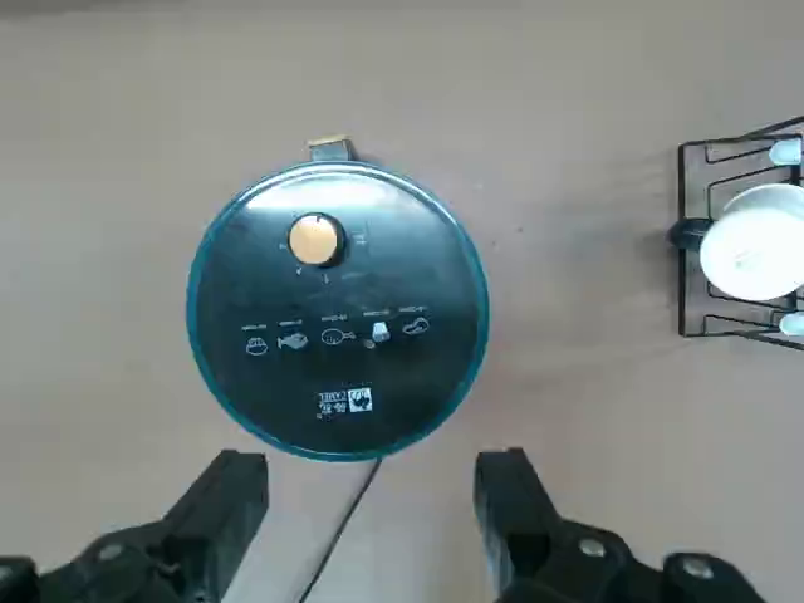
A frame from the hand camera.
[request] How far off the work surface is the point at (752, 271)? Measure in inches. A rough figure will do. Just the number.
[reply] 5
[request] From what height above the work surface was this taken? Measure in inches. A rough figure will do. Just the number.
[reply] 23
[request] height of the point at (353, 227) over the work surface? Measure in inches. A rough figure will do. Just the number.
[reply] 10
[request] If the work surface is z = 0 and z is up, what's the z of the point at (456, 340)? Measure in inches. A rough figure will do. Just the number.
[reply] 10
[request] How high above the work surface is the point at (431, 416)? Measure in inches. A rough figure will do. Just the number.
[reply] 10
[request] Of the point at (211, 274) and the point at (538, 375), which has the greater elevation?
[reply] point at (211, 274)
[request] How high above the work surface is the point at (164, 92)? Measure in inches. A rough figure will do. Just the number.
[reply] 0
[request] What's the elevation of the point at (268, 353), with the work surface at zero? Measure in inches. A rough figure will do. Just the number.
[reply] 10
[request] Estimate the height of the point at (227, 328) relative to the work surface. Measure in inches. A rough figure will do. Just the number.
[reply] 10
